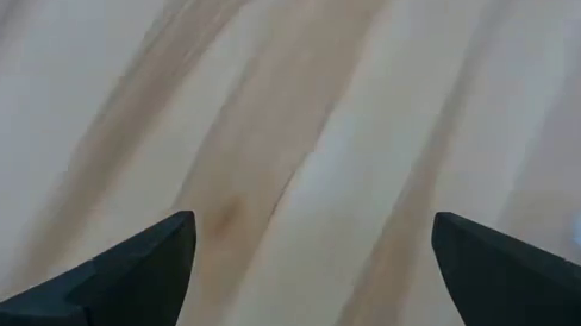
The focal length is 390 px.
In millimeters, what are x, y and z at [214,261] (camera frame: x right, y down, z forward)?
(-31, 41, 159)

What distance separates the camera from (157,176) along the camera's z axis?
158 millimetres

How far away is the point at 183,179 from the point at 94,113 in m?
0.045

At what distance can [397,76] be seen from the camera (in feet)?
0.563

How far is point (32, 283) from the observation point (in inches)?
5.90

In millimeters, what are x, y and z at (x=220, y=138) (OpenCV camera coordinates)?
(-29, -10, 161)

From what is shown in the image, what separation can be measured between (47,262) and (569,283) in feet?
0.555

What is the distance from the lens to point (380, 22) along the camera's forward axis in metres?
0.172

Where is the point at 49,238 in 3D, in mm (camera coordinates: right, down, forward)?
(-97, 30, 151)

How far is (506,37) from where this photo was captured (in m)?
0.178

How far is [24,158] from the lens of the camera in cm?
15.2

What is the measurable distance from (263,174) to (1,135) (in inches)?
4.21

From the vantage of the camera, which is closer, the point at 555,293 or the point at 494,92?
the point at 555,293

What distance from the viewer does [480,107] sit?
6.91 inches

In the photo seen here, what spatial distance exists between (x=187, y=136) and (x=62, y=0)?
0.077 meters

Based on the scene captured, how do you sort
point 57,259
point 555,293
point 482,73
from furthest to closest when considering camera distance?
point 482,73 → point 57,259 → point 555,293

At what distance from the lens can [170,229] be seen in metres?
0.091

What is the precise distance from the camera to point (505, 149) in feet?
0.578

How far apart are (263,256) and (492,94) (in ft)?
0.412

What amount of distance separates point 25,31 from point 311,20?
11.9 centimetres

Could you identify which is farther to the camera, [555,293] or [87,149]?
[87,149]

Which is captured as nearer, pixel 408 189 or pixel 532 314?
pixel 532 314

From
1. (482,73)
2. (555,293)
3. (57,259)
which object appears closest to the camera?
(555,293)
